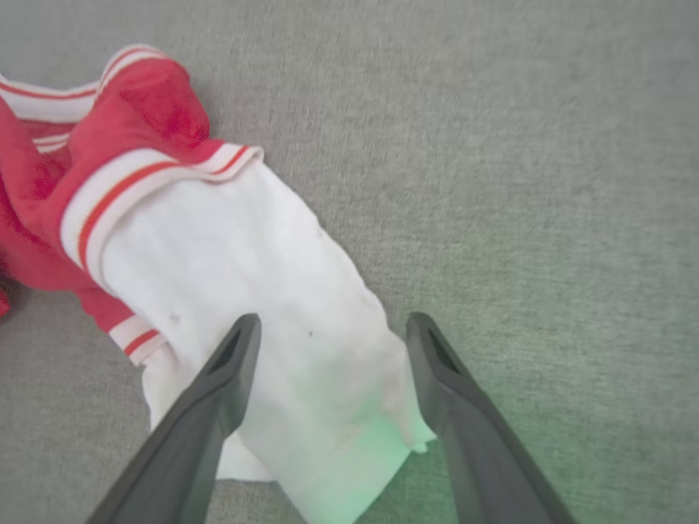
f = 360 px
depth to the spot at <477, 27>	154 millimetres
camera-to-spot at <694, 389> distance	110 millimetres
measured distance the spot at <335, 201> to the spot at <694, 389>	127 millimetres
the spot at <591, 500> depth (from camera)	108 millimetres
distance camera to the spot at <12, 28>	222 millimetres
